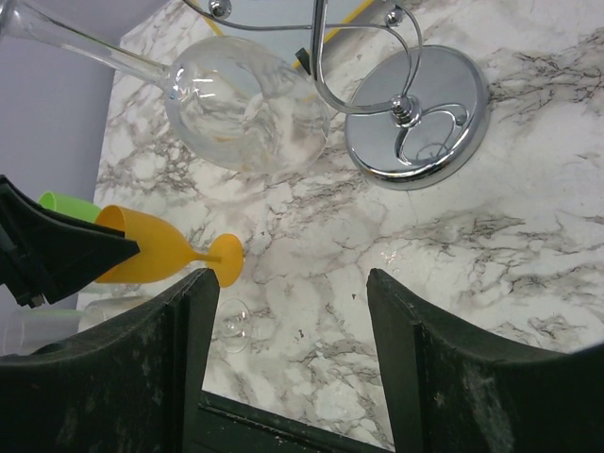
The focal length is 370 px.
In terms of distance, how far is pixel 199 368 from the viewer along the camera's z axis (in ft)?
0.403

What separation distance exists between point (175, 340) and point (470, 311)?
0.283 meters

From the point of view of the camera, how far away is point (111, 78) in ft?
2.963

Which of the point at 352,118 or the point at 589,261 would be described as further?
the point at 352,118

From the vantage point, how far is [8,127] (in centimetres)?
73.0

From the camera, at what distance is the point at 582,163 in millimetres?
287

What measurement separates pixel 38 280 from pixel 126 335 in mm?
279

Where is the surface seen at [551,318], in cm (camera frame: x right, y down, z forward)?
(19.0, 6.9, 28.2)

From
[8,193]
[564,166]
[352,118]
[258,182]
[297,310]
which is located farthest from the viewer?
[258,182]

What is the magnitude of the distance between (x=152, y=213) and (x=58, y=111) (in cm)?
39.2

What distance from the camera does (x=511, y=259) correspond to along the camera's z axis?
0.305m

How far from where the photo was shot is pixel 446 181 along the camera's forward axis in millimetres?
348

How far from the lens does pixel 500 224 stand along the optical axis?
315 millimetres

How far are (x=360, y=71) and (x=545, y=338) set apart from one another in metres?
0.329

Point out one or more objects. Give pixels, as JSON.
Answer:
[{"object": "clear wine glass", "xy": [245, 113]}]

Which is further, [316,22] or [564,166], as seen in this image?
[564,166]

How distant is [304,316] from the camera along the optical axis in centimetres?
41.9

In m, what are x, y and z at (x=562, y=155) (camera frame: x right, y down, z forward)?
(0.208, -0.060, 0.296)
